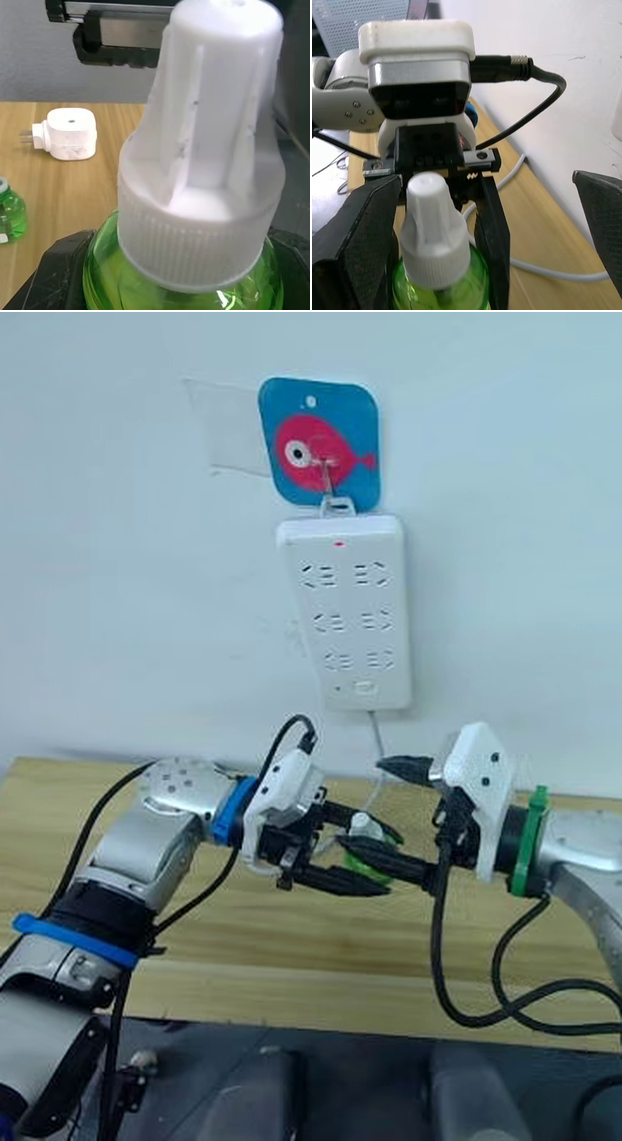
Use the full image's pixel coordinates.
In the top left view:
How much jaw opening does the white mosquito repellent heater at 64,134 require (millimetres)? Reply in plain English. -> Somewhere near 56 mm.
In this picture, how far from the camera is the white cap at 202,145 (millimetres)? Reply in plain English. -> Estimated at 53 mm.
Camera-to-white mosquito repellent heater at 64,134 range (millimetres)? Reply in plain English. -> Somewhere near 379 mm.
